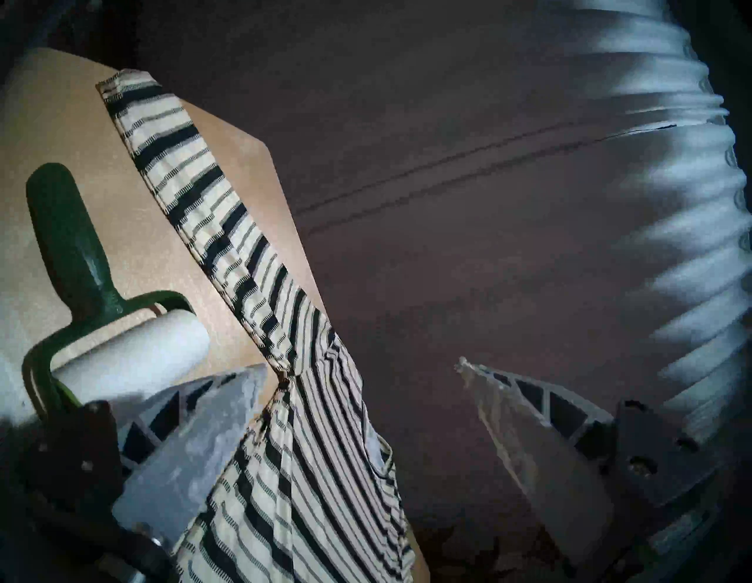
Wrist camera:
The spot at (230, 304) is 0 millimeters above the tabletop.
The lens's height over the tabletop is 199 millimeters.
